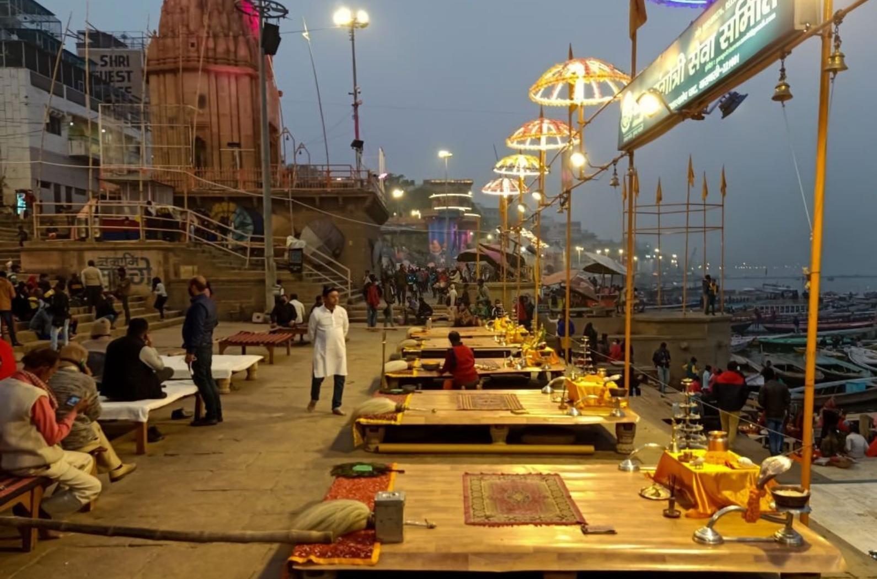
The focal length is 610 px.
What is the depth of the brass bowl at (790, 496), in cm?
380.5
